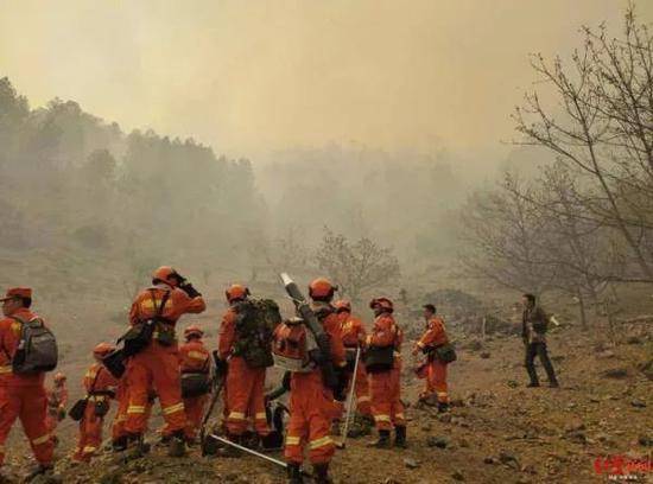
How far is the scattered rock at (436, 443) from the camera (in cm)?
750.4
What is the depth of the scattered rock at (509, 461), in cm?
701.2
